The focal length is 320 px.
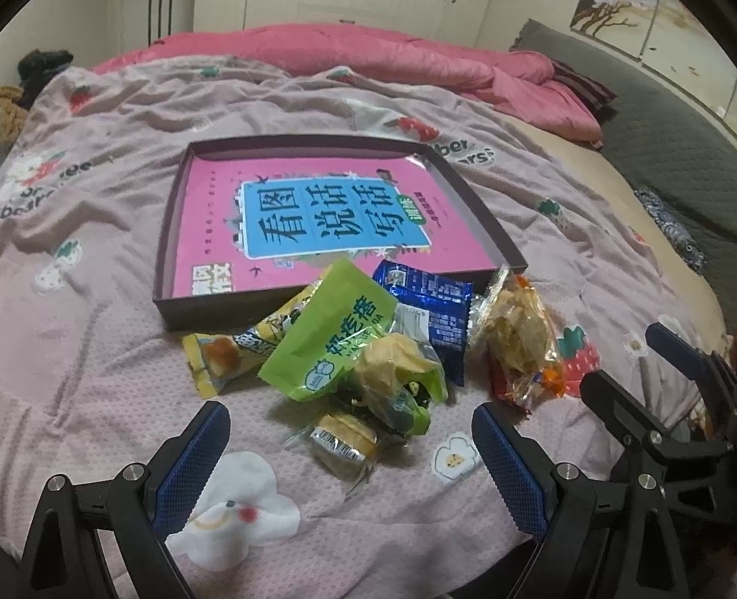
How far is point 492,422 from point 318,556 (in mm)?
122

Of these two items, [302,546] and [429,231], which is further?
[429,231]

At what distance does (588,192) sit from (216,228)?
61.7 centimetres

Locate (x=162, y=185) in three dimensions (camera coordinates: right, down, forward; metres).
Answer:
(-0.214, -0.124, 0.264)

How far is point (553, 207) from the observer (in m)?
0.386

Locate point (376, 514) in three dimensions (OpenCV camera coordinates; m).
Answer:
(0.006, 0.120, 0.147)

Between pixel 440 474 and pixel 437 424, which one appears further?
pixel 437 424

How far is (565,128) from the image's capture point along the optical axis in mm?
939

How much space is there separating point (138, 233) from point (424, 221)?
279 mm

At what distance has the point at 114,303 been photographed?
174 millimetres

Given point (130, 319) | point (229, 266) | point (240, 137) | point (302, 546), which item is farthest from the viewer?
point (240, 137)

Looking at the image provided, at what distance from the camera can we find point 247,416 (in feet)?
0.539

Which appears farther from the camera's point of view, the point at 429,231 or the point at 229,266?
the point at 429,231

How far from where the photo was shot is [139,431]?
0.441 ft

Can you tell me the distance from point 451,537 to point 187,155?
401 millimetres

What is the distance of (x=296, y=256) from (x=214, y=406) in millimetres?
167

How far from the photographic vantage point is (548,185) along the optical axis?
441mm

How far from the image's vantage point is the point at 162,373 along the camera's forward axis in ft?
0.532

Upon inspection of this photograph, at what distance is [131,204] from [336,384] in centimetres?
27.1

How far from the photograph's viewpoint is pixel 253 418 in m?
0.165

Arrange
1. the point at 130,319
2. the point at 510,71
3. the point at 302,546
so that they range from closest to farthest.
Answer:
the point at 302,546, the point at 130,319, the point at 510,71

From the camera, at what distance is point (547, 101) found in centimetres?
95.3

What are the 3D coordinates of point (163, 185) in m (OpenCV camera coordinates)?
(-0.212, -0.123, 0.264)
